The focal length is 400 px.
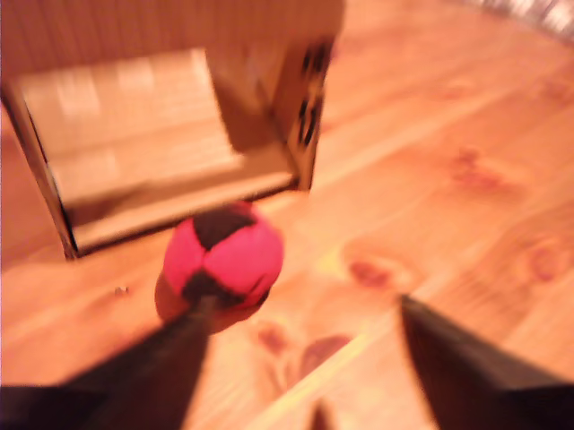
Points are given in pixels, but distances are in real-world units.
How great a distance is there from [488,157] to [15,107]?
12.01 inches

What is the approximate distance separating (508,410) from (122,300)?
0.182 m

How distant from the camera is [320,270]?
0.746 ft

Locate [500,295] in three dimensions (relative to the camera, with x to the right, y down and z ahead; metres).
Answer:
(0.116, 0.042, 0.224)

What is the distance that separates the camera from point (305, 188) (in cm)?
27.0

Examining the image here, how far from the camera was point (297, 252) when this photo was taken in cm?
23.6

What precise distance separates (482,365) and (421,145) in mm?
262

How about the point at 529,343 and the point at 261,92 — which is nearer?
the point at 529,343

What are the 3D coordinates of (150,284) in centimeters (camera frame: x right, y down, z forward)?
(-7.3, 3.5, 21.3)

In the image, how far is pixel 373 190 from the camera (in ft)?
0.915

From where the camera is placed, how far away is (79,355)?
0.184m

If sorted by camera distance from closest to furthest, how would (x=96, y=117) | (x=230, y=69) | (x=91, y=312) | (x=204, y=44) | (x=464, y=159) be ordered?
(x=204, y=44) → (x=91, y=312) → (x=96, y=117) → (x=230, y=69) → (x=464, y=159)

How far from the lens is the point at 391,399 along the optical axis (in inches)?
7.11

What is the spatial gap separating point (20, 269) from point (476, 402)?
8.78 inches

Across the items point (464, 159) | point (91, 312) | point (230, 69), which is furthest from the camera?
point (464, 159)

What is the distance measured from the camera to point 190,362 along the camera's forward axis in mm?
105

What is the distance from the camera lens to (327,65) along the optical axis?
214 mm

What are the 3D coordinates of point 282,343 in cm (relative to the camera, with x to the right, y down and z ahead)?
(-0.3, 6.0, 19.5)

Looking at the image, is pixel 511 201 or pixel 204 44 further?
pixel 511 201

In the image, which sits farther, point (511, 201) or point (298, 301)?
point (511, 201)

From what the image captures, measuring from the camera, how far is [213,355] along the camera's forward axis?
0.620 ft

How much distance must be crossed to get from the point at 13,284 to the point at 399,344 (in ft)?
0.646

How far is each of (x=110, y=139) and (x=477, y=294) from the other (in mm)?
224
